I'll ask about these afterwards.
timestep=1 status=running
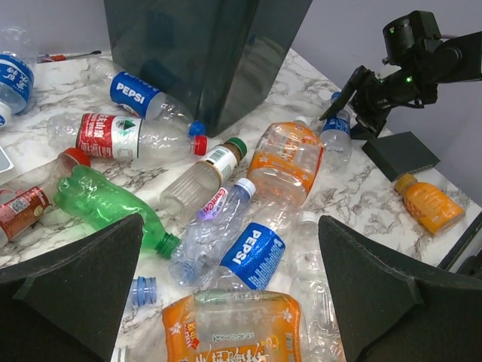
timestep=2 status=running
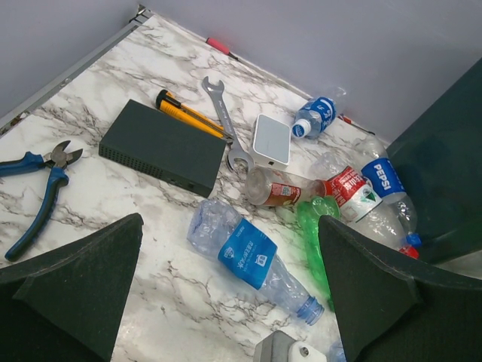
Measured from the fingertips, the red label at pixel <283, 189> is 27.5 centimetres away.
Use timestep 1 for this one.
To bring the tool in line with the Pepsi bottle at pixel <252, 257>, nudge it right.
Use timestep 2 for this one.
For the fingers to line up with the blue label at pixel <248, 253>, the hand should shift 1.3 centimetres to the right.
